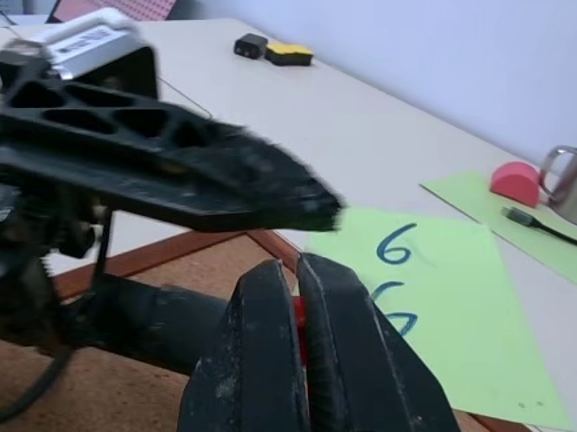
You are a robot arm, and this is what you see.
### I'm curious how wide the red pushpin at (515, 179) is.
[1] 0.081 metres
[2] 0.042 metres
2

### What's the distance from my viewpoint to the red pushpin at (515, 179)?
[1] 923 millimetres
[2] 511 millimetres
2

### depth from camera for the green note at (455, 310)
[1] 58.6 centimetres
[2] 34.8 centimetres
2

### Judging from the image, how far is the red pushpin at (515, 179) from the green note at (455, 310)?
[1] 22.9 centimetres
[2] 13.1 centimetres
1

